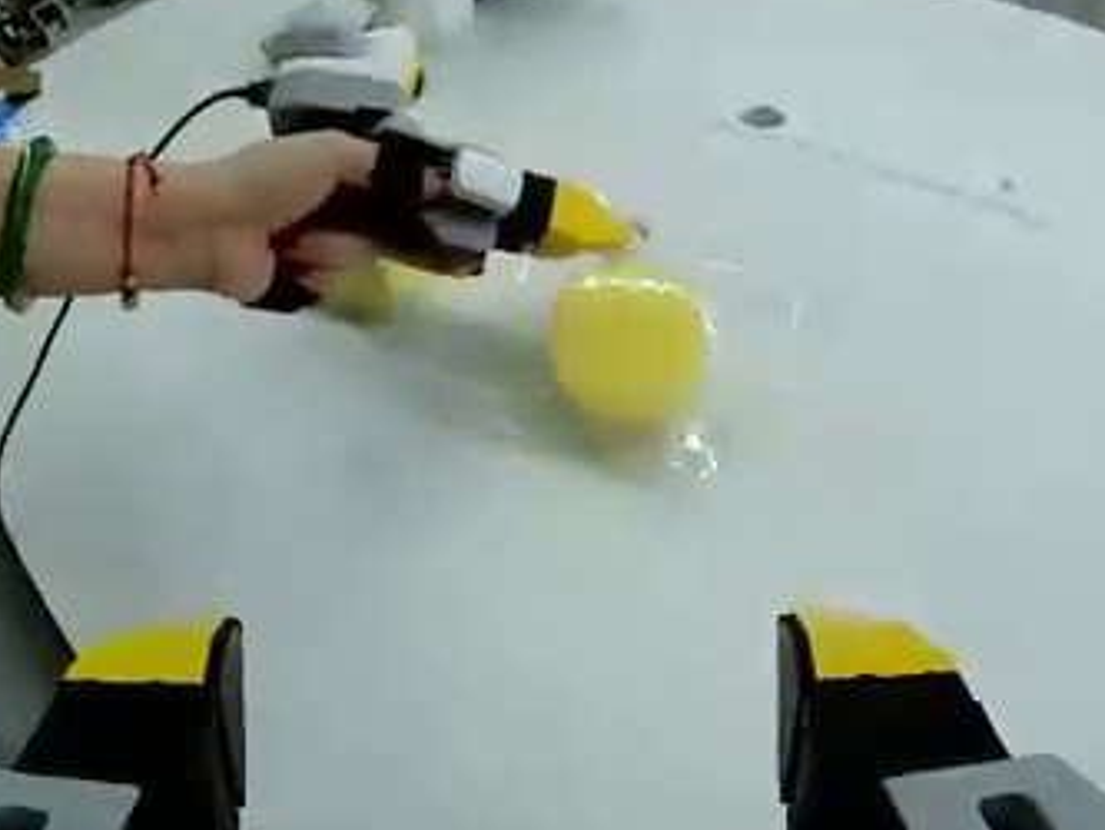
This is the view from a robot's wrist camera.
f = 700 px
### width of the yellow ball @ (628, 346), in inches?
2.8 inches

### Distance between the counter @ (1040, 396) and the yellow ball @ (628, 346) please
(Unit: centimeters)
That's roughly 23.5 centimeters.

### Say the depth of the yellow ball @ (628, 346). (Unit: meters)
It's roughly 0.312 meters from the lens.

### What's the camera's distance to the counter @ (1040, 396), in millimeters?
Depth: 298 millimeters.

